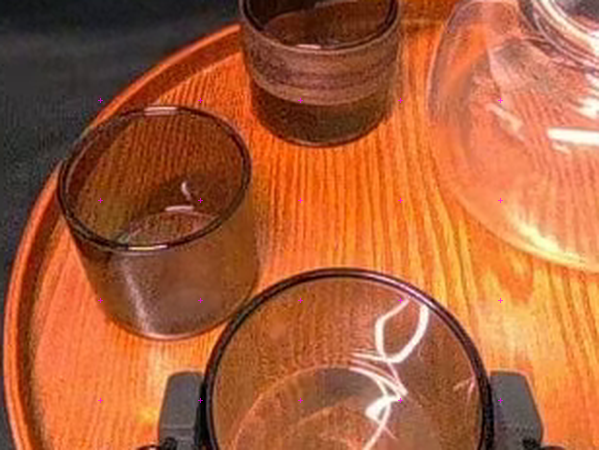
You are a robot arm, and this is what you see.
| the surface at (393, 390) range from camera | 0.210m |
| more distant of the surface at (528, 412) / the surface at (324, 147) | the surface at (324, 147) |
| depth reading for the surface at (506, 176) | 0.286m |
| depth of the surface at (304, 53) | 0.310m |
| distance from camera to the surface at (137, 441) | 0.265m |
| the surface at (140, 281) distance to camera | 0.256m |
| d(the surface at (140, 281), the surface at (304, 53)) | 0.117m |
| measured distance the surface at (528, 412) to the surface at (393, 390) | 0.048m |
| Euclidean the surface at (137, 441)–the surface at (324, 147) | 0.153m |
